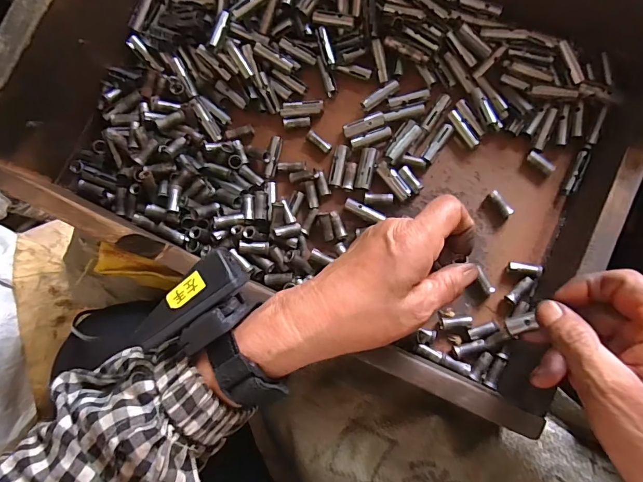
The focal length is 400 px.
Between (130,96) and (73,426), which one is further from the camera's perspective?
(130,96)

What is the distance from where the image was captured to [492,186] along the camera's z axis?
13.73 inches

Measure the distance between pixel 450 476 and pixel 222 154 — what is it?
328 mm

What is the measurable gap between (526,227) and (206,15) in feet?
1.107

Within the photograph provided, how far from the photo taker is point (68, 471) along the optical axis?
0.740 ft

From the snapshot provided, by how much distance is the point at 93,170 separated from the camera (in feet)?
1.198

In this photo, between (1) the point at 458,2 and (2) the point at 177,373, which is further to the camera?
(1) the point at 458,2

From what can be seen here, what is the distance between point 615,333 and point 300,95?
0.302 metres

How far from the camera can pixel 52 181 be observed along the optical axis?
0.367 meters

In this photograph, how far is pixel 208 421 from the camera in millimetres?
234

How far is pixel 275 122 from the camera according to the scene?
1.215ft

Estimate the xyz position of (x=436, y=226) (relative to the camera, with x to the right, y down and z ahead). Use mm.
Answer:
(68, -9, 238)

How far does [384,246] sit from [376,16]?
0.781 ft

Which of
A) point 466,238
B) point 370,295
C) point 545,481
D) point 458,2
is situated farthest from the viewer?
point 458,2

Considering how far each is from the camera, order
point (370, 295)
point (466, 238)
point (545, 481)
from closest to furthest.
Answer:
point (370, 295), point (466, 238), point (545, 481)

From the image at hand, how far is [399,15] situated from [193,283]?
28.4 cm

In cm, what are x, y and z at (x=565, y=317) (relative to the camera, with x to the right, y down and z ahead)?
(14.5, 4.5, 23.7)

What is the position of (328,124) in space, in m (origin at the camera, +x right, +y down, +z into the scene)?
(0.006, -0.107, 0.369)

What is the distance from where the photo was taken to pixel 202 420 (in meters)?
0.233

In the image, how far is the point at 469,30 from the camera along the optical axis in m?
0.339

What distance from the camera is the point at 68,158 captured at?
37.5cm

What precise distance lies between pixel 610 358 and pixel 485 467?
0.151 metres

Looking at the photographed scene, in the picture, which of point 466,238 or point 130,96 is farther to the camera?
point 130,96
